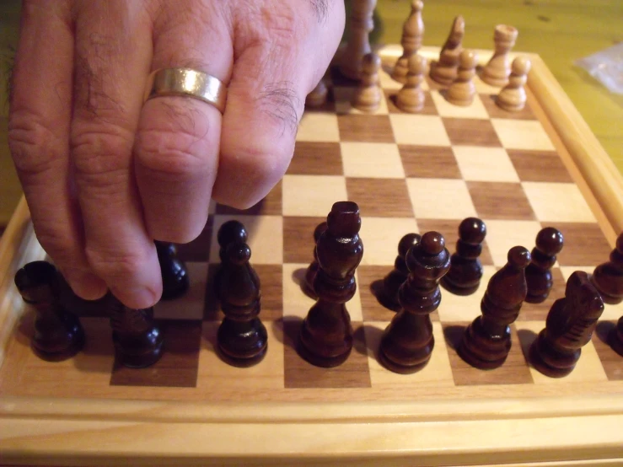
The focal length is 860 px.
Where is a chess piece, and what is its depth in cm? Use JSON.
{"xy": [334, 289], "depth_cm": 29.8}
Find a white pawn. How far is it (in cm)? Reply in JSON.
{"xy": [368, 85], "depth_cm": 44.3}
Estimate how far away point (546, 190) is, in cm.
40.2
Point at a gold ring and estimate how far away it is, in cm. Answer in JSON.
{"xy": [186, 86], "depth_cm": 25.2}
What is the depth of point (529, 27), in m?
0.559
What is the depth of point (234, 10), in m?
0.269
